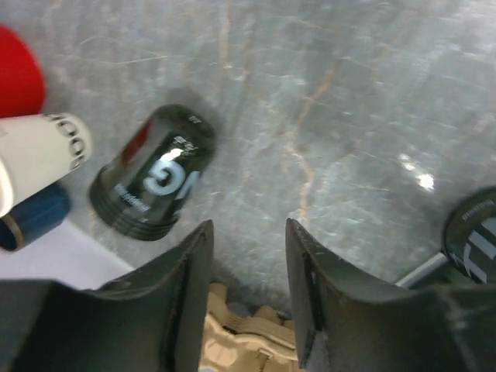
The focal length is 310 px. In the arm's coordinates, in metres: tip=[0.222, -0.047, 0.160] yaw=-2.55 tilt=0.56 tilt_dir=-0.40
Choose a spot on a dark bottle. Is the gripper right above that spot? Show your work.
Dark bottle: pixel (138, 193)
Where the gripper would land: (303, 144)
Error right in the image ≈ -0.124 m
Error up in the image ≈ -0.031 m
Image right, in the arm's axes = (cos(yaw), sin(yaw)) = (cos(-2.55), sin(-2.55)) = (-0.830, -0.558)
Image up, in the arm's axes = (-sin(yaw), cos(yaw)) = (0.558, -0.830)
Move = error right · image right + error up · image up = -0.124 · (-0.830, -0.558) + (-0.031) · (0.558, -0.830) = (0.086, 0.095) m
Goal = tip + move = (0.222, -0.047) + (0.086, 0.095) = (0.308, 0.048) m
Distance to move = √(0.086² + 0.095²) = 0.128 m
Lined up (within 0.02 m)? 0.128 ≥ 0.02, so no
